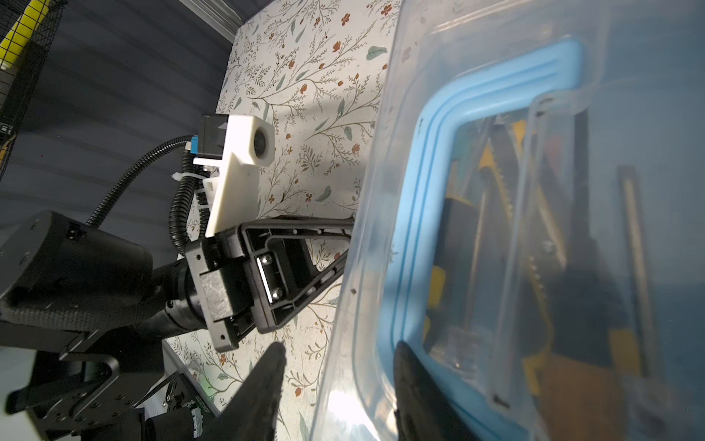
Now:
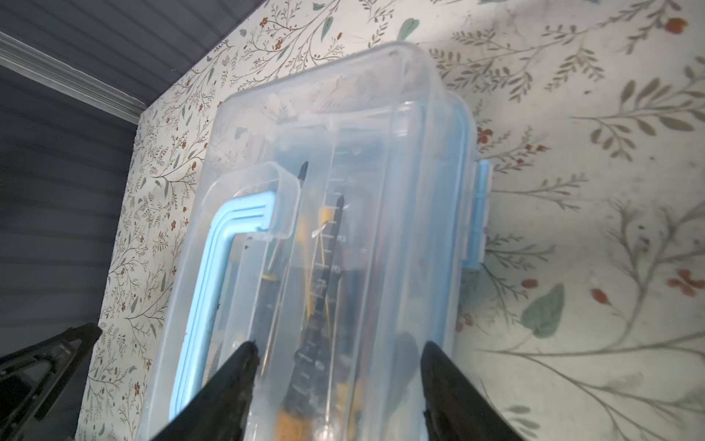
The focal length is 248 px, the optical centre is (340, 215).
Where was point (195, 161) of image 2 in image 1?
[306, 84]
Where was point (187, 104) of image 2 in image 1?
[299, 18]
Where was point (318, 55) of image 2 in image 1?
out of view
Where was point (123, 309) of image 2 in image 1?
hidden
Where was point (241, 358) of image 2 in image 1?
on the gripper
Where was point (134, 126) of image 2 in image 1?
[229, 42]
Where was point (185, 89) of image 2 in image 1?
[296, 1]
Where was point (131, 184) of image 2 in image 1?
[224, 103]
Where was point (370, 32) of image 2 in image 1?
out of view
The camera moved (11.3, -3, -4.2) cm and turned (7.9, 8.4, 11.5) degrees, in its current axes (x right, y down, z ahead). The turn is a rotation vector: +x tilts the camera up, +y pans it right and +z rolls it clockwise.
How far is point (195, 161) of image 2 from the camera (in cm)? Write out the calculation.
Same point in image 1: (306, 84)
Lens distortion: small, but non-square pixels can throw off triangulation
Depth by eye ≈ 43.9 cm
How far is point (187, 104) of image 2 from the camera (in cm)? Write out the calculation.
Same point in image 1: (299, 18)
Lens distortion: small, but non-square pixels can throw off triangulation
Depth by eye ≈ 50.5 cm
